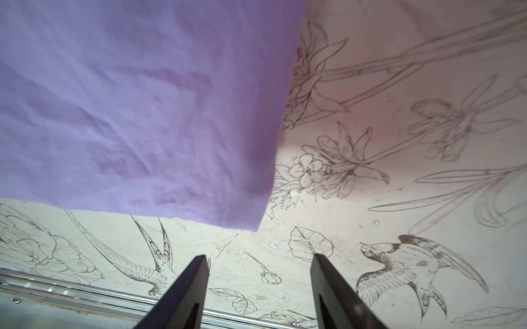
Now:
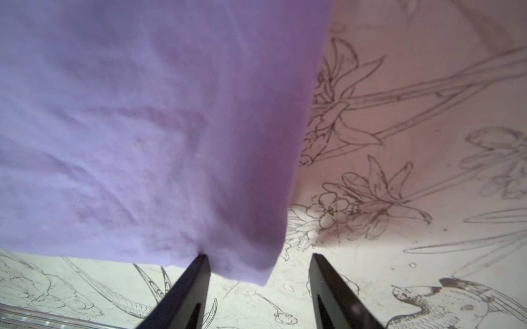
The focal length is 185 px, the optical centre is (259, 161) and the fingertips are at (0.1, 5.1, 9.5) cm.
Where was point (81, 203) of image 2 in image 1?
[102, 156]
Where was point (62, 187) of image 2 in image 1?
[87, 140]
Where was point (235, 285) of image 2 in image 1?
[227, 244]
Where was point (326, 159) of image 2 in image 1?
[304, 123]
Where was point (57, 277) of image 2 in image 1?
[63, 239]
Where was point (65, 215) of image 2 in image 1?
[87, 167]
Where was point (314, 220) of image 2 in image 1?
[295, 179]
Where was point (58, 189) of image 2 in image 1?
[84, 141]
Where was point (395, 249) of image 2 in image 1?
[361, 207]
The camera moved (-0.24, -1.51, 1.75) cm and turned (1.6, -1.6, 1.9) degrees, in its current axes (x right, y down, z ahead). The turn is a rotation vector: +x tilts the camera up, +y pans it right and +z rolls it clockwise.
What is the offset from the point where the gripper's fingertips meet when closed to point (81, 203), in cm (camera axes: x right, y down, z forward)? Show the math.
In image 1: (102, 156)
Lens distortion: small, but non-square pixels can throw off triangulation
Depth by eye: about 8.0 cm
Right of the camera = (x - centre x) * depth / focal length = (81 - 259) * 8.0 / 185 = -7.7 cm
Down from the camera = (y - centre y) * depth / focal length = (203 - 161) * 8.0 / 185 = 1.8 cm
From the fingertips = (right, down, depth) - fingertips = (-7.7, 1.8, 8.0) - (0.1, 5.1, 9.5) = (-7.8, -3.3, -1.5) cm
Would the fingertips close on that exact spot? no
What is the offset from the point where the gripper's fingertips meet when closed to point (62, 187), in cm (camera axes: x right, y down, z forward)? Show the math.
In image 1: (87, 140)
Lens distortion: small, but non-square pixels can throw off triangulation
Depth by eye: about 7.5 cm
Right of the camera = (x - centre x) * depth / focal length = (62 - 259) * 7.5 / 185 = -8.0 cm
Down from the camera = (y - centre y) * depth / focal length = (187 - 161) * 7.5 / 185 = 1.1 cm
From the fingertips = (right, down, depth) - fingertips = (-8.0, 1.1, 7.5) - (0.1, 5.1, 9.5) = (-8.1, -4.0, -2.0) cm
Would the fingertips close on that exact spot? no
